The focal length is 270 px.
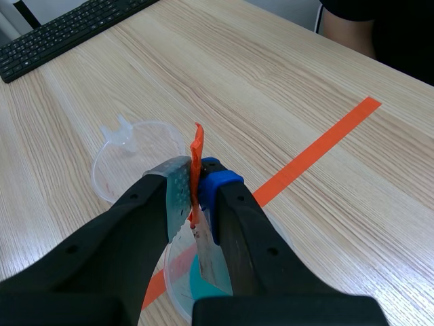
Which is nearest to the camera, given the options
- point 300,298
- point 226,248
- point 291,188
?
point 300,298

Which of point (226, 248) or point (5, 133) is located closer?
point (226, 248)

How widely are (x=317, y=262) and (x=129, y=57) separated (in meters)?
0.467

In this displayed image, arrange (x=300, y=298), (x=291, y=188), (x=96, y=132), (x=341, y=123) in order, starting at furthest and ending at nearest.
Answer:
(x=96, y=132) > (x=341, y=123) > (x=291, y=188) > (x=300, y=298)

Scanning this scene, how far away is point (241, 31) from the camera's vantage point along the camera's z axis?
48.3cm

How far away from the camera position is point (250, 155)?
34.0 centimetres

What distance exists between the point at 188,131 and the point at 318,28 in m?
0.483

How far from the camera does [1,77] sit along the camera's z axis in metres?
0.533

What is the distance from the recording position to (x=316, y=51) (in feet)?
1.371

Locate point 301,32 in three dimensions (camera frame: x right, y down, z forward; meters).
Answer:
(0.136, -0.221, 0.450)

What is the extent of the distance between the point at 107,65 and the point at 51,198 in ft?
0.886

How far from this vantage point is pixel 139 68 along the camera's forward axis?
478mm

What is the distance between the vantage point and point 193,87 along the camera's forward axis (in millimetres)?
426

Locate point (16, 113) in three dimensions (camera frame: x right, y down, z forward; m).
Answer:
(-0.371, -0.088, 0.474)

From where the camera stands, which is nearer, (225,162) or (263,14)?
(225,162)

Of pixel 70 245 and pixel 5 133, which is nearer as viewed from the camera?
pixel 70 245

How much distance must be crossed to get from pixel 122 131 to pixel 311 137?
0.746ft

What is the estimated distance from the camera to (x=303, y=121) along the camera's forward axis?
1.156ft

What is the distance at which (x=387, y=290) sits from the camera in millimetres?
239

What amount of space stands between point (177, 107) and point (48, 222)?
0.777 feet

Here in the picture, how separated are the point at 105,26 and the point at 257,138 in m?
0.446

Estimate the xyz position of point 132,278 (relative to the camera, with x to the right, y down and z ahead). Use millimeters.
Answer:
(-27, 36, 82)

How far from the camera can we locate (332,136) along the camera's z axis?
331mm
